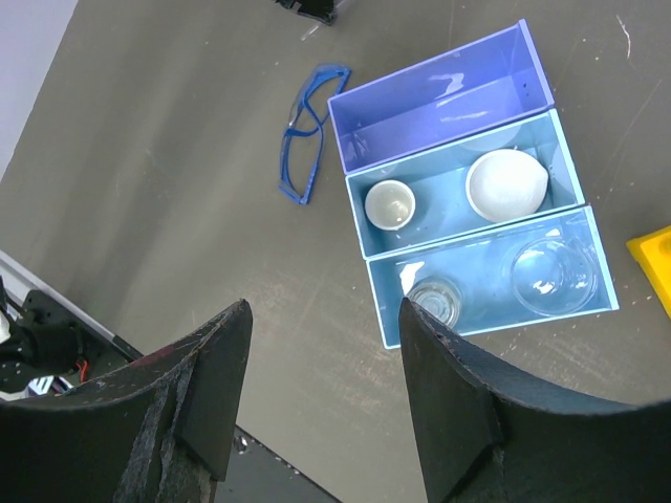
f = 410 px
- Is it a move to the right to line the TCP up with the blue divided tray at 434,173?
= yes
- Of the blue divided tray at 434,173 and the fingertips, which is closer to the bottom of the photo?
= the fingertips
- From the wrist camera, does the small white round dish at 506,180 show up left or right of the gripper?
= right
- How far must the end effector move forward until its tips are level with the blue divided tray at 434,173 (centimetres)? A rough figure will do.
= 23
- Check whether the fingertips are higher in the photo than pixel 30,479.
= yes
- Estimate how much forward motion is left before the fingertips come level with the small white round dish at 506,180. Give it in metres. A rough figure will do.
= 0.20
